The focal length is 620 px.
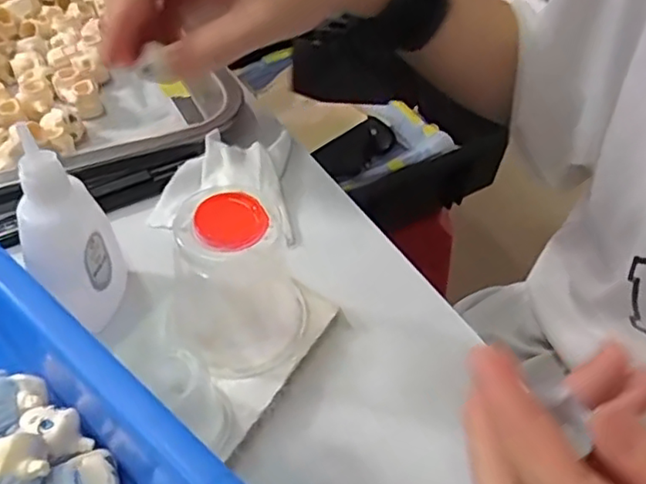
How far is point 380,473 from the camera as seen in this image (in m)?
0.234

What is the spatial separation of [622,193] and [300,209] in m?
0.162

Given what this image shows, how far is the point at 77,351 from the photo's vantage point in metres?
0.195

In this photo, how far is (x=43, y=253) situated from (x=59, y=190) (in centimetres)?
2.6

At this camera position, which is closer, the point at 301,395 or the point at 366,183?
the point at 301,395

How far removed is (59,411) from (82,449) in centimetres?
1.6

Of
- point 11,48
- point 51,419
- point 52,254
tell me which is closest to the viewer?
point 51,419

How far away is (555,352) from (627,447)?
0.236m

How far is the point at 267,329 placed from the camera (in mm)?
268

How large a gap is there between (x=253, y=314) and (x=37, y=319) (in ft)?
0.311

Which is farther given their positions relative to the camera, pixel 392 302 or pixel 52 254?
pixel 392 302

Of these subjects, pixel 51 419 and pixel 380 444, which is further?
pixel 380 444

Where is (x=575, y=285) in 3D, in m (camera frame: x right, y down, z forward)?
(0.164, 0.028, 0.403)

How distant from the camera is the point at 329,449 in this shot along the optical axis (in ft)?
0.786

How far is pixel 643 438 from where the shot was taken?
6.36 inches

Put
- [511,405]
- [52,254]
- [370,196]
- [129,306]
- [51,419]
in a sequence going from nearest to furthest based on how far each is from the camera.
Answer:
[511,405], [51,419], [52,254], [129,306], [370,196]

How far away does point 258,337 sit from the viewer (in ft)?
0.868

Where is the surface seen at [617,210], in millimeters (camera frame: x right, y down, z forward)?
(150, -16, 316)

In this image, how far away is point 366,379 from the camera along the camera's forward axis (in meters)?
0.263

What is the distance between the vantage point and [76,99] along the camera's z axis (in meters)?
0.368

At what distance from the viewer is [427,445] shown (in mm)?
242

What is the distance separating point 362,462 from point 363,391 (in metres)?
0.031

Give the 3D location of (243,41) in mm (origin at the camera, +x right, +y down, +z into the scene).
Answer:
(-36, -92, 283)
